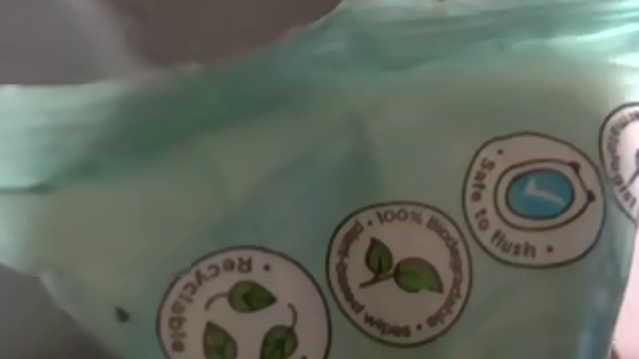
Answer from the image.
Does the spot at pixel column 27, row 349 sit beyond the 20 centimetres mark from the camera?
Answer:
yes
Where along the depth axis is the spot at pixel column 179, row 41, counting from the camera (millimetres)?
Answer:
Close to 458 millimetres.
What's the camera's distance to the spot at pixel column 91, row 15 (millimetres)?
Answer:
Roughly 453 millimetres from the viewpoint.
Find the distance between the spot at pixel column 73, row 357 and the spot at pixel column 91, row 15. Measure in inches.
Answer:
Close to 8.3 inches.
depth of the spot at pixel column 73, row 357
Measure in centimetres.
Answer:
I'd estimate 39.5 centimetres.
